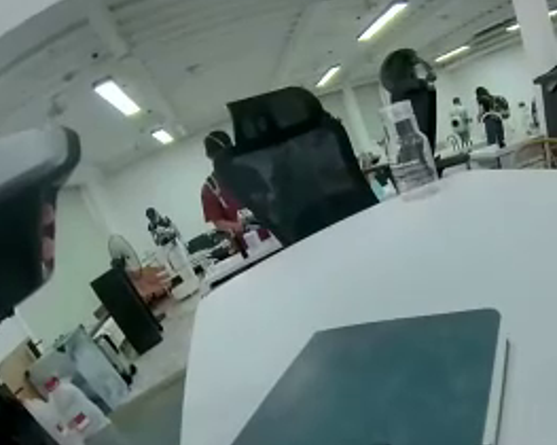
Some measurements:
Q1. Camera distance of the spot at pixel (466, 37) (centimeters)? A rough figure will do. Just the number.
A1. 500

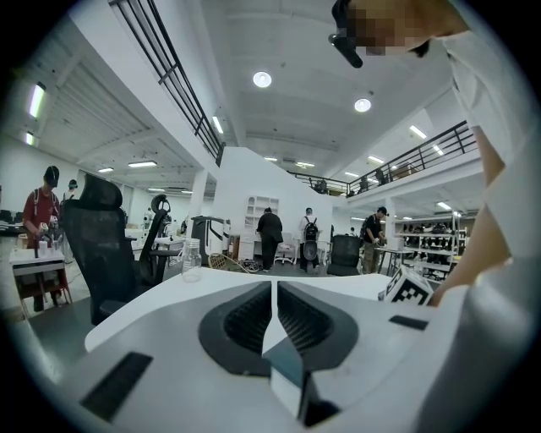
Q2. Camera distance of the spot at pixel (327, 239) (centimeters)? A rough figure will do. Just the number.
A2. 416

